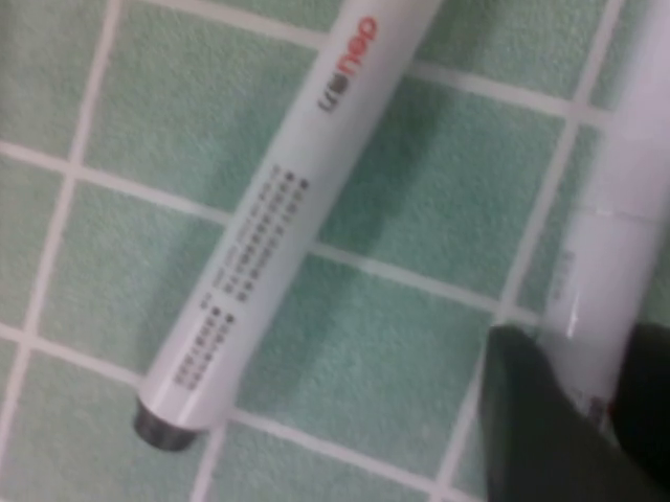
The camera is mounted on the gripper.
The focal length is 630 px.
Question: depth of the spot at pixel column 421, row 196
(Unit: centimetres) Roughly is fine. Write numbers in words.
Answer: fourteen centimetres

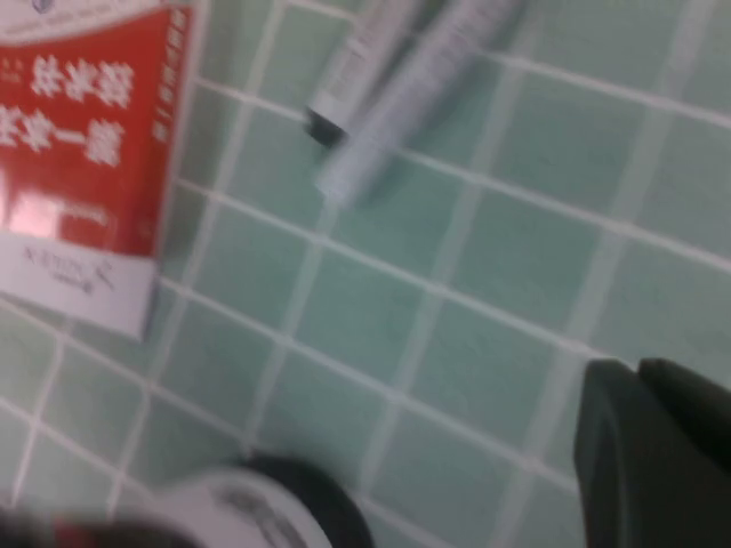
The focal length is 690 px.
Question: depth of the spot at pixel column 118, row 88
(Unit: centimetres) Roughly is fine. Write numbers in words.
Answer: twenty-eight centimetres

